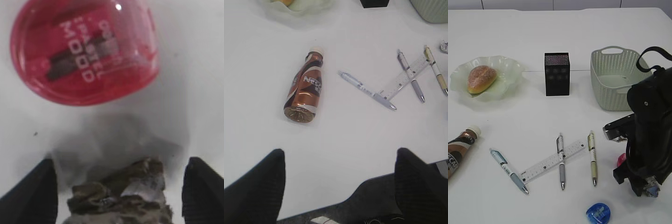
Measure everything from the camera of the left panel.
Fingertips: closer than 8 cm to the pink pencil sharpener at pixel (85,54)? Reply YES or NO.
YES
